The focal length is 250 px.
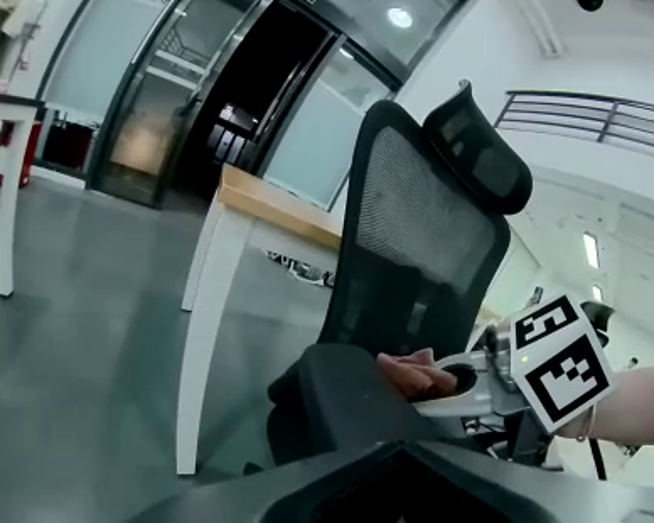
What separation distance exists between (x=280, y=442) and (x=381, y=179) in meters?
0.453

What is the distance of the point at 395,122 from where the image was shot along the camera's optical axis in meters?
0.406

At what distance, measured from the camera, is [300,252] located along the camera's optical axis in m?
0.451

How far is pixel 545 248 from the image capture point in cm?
435.3

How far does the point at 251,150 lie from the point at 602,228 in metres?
4.506

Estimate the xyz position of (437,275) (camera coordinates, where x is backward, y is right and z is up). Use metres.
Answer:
(-0.503, 0.228, -0.024)

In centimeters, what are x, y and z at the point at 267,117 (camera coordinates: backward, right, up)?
(-277.3, -68.8, 155.2)

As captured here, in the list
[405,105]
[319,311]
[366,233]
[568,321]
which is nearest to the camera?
[568,321]

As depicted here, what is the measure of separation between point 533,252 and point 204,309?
6102 millimetres

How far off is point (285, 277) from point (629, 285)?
5.542m

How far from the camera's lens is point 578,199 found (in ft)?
7.603

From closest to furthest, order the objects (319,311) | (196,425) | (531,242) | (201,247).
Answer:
(196,425), (201,247), (319,311), (531,242)

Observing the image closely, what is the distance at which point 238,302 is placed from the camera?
5.333ft

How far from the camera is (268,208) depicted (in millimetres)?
397

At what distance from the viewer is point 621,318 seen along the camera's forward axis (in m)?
3.185

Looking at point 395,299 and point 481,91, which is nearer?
point 395,299

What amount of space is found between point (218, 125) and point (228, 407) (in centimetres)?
283.9

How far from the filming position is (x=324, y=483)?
5.6 centimetres

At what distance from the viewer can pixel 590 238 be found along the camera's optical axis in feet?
7.528

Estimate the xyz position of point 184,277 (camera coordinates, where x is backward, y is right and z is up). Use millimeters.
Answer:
(-1593, -887, -71)

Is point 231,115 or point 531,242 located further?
point 531,242

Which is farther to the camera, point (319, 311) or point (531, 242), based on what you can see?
point (531, 242)

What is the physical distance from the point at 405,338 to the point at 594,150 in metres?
2.974
